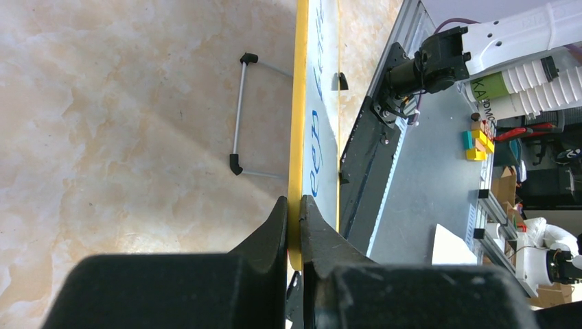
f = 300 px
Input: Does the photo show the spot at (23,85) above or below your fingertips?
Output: above
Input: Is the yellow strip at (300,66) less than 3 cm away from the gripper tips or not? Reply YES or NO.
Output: NO
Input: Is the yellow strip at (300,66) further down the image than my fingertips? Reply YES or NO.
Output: NO
